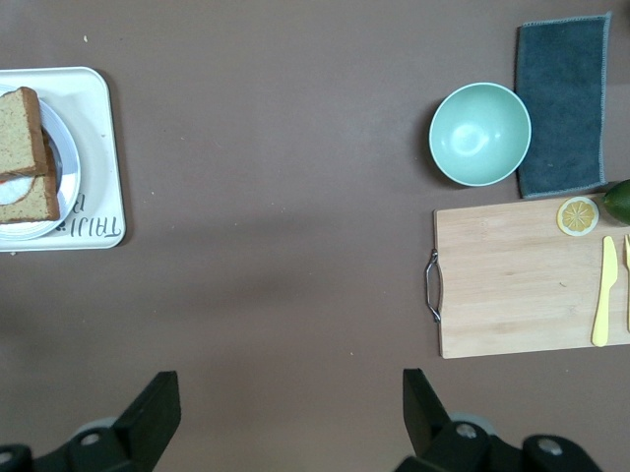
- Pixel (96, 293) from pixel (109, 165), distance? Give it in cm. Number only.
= 20.6
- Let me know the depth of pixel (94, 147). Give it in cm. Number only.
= 56.7
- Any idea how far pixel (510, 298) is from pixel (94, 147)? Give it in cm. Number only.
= 66.8
